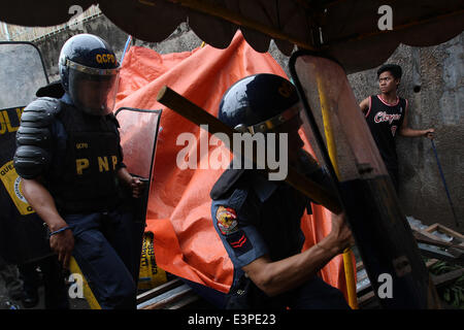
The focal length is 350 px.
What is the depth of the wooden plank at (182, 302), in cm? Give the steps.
Edges: (169, 309), (197, 297)
Actual size ≈ 28.9 cm
Size in pixels = sqrt((197 - 169)^2 + (309 - 297)^2) = 30 px
Distance from the camera = focal length * actual size / size in pixels = 350 * 28.9 / 30 = 337.2 cm
